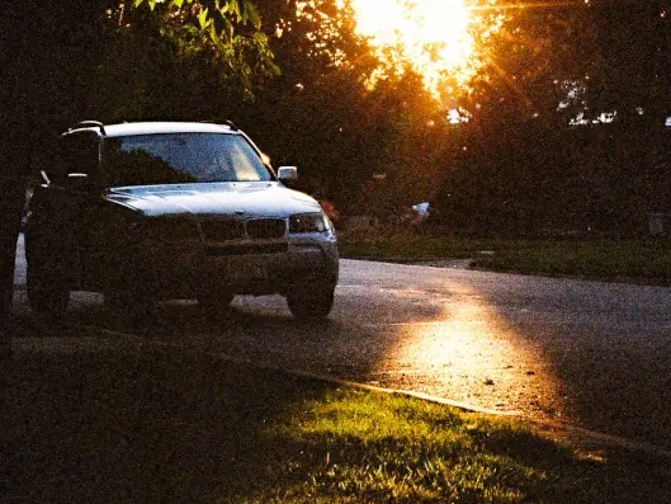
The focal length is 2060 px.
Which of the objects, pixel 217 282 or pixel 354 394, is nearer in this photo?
pixel 354 394

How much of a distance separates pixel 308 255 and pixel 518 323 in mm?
2171

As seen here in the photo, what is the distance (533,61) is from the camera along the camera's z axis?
177ft

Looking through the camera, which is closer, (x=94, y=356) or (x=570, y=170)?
(x=94, y=356)

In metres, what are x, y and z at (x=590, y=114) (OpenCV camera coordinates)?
(6.66, -3.58, 53.61)

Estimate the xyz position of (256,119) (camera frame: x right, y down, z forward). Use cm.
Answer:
(-208, -351, 5493)

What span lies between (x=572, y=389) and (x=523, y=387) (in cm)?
33

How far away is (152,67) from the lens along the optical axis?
27979mm

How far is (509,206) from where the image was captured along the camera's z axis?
5572 centimetres

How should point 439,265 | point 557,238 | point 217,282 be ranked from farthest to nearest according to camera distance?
point 557,238, point 439,265, point 217,282

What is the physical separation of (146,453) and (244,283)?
929 centimetres

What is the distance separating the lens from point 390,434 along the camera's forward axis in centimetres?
1043

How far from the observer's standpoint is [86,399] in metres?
12.0

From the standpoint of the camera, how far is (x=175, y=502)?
8176 mm

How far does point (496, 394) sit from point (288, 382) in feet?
4.35

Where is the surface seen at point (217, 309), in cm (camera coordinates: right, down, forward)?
(-119, 57, 2095)

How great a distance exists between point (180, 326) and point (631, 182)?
41.3 meters

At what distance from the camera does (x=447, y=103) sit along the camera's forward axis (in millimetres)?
62125

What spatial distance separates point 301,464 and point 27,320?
33.5ft

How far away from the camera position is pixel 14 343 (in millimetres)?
15930

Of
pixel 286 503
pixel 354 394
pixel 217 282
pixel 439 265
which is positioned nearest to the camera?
pixel 286 503

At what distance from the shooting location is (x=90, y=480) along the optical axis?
28.7 ft

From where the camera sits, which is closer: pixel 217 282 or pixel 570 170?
pixel 217 282
